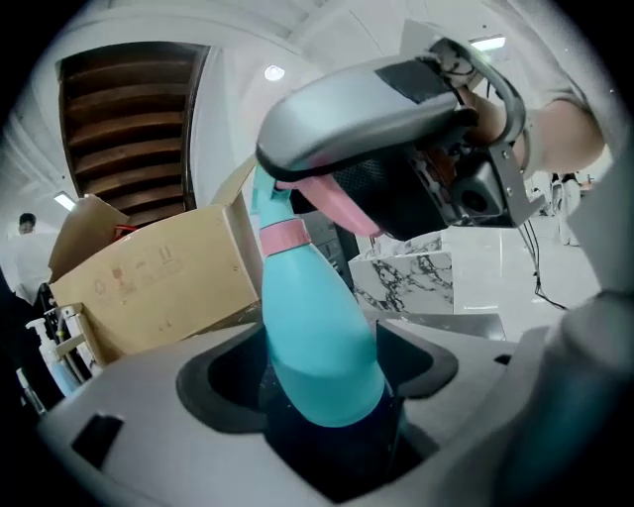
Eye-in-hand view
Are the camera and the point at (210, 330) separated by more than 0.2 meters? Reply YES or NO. YES
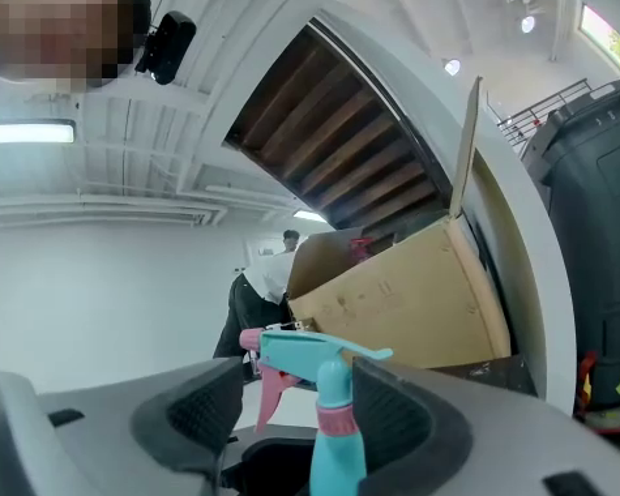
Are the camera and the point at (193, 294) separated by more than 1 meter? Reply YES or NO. YES
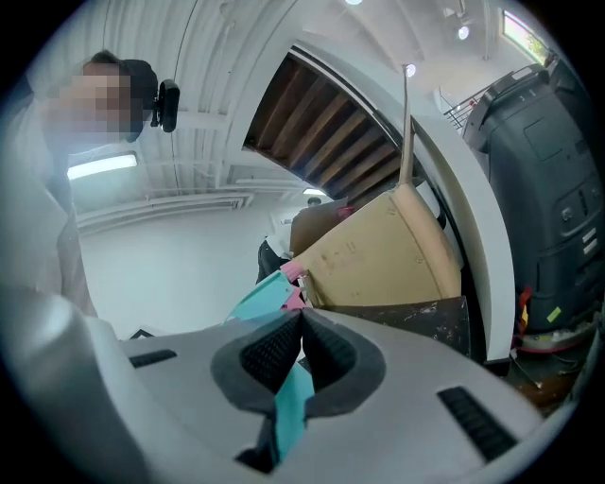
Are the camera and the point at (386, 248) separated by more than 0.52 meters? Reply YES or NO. NO
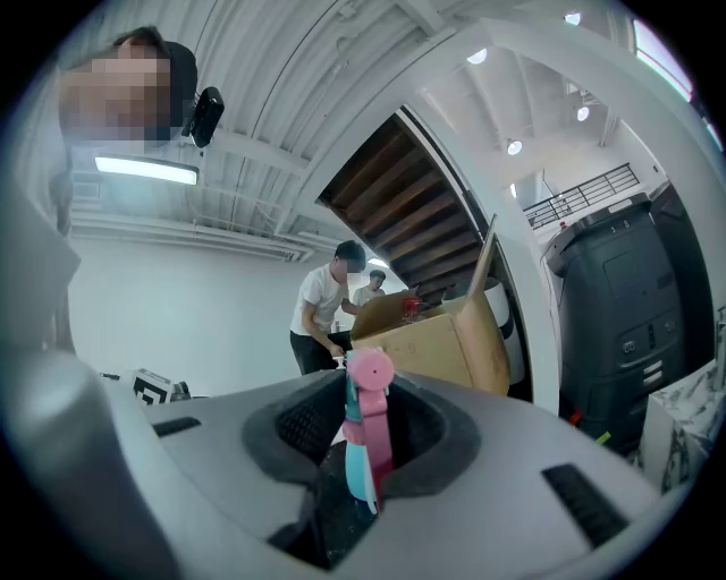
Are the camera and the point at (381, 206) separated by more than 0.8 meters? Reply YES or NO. YES
